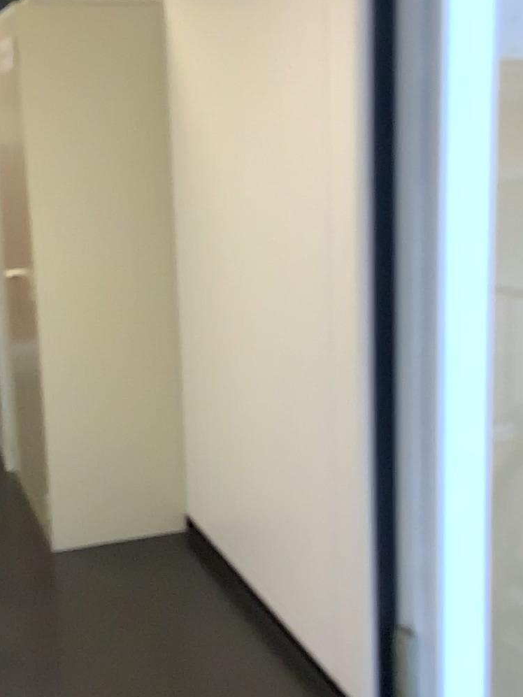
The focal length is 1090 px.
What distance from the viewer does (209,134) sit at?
3457 mm

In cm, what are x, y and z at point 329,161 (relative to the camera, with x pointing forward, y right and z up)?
(265, 17, 46)

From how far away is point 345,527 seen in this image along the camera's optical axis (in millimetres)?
2770

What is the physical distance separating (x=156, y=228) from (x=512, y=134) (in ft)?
7.14

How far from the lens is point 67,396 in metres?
3.83

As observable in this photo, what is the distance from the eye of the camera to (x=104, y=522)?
3.98m

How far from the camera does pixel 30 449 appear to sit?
4.38m

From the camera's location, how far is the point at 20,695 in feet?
9.53

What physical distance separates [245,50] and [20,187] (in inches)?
49.8

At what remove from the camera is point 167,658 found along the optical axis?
122 inches

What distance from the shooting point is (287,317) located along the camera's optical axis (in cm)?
296

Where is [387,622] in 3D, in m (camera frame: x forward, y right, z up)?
(0.82, 0.09, -0.20)

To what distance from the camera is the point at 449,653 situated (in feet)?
2.55

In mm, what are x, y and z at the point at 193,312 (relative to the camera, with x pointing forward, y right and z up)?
(3843, -240, 126)
